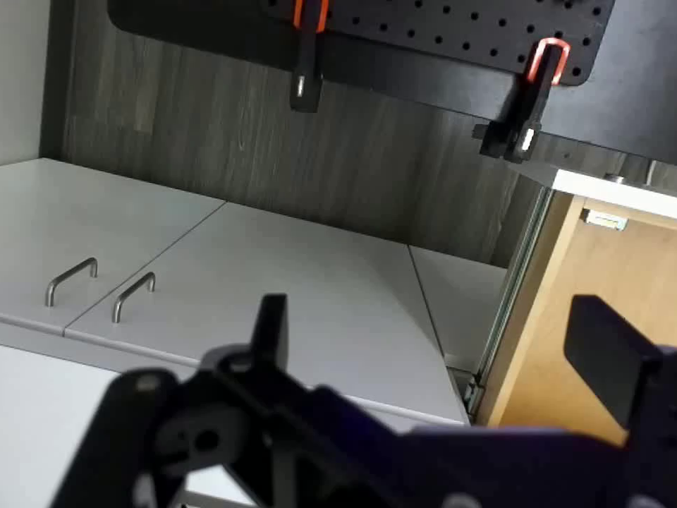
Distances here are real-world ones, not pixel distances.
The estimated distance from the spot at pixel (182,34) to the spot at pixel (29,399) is 38.9 centimetres.
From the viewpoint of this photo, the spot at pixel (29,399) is 50.8 centimetres away.
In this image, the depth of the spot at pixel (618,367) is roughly 13.3 centimetres.
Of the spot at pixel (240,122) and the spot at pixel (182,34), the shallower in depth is the spot at pixel (182,34).
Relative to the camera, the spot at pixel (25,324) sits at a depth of 53.8 centimetres.
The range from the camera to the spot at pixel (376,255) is 111.9 centimetres.
